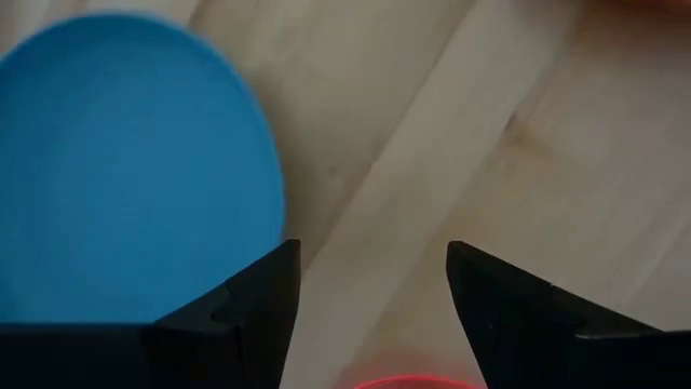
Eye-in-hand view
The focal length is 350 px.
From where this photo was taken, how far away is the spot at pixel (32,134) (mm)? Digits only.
203

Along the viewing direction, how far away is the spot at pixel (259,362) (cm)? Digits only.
6.8

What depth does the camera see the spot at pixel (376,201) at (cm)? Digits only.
18.8

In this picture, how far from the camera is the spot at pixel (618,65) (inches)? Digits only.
6.7

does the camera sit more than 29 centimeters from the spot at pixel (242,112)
nope

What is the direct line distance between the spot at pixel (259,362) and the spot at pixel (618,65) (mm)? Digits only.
205

